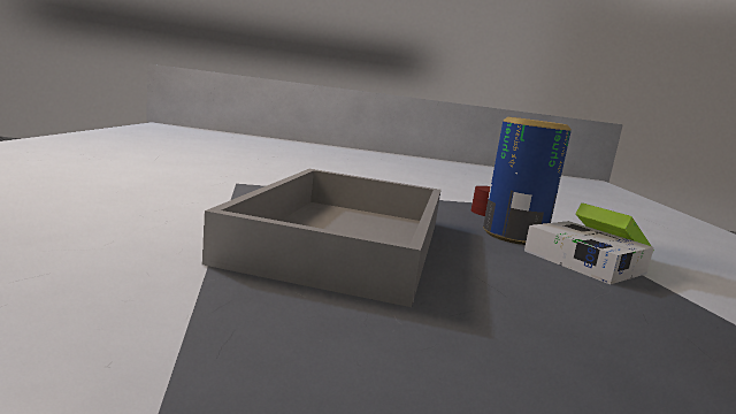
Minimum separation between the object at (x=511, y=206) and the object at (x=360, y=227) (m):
0.051
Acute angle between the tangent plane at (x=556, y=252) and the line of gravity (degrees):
0
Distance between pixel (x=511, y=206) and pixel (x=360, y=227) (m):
0.151
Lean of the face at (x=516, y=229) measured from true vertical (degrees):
0
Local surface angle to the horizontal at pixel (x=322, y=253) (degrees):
90
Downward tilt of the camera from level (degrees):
13
